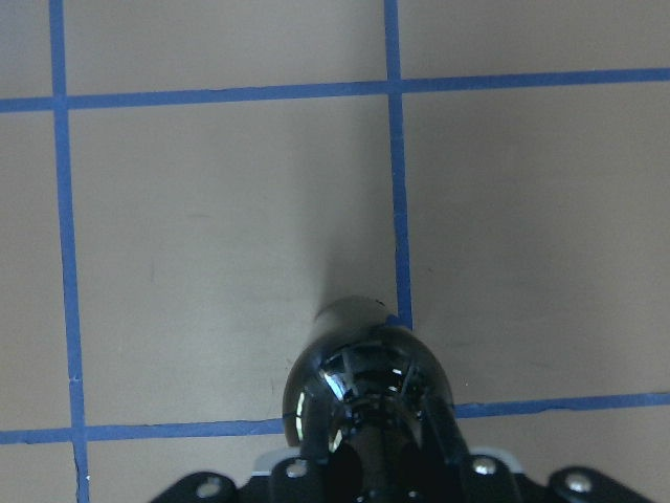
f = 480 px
From where the picture was taken, the spot at pixel [63, 342] is about 13.7 in away.
From the lens, the spot at pixel [285, 348] is about 13.9 in away.
The distance from the camera to the spot at pixel [329, 219] is 13.9 in.
As far as I can tell, the spot at pixel [141, 432] is 13.8 in from the camera.
The straight-line distance between the spot at pixel [246, 432] and the spot at pixel [63, 342] is 5.8 in.
From where the picture was taken, the spot at pixel [252, 342] is about 13.9 in away.
